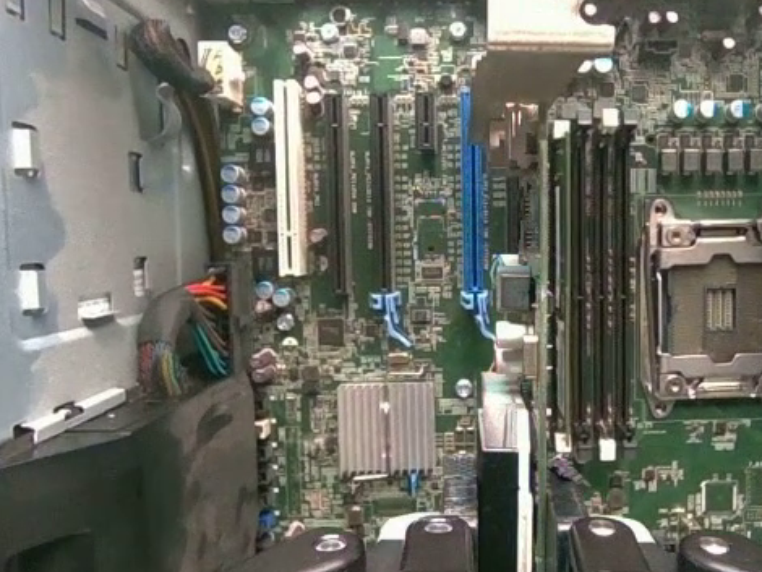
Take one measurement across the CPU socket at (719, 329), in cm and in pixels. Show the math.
Physical size ≈ 8.3 cm
Edge pixels: (719, 221), (719, 397)
Size in the image = 397 - 221 = 176 px
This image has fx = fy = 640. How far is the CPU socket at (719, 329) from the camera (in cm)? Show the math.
Depth = focal length · physical size / size in the image = 640 · 8.3 / 176 = 30.2 cm
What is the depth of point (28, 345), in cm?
17.3
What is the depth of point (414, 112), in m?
0.29
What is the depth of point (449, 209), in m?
0.29
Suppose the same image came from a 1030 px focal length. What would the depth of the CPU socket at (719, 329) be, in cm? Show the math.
Depth = focal length · physical size / size in the image = 1030 · 8.3 / 176 = 48.6 cm
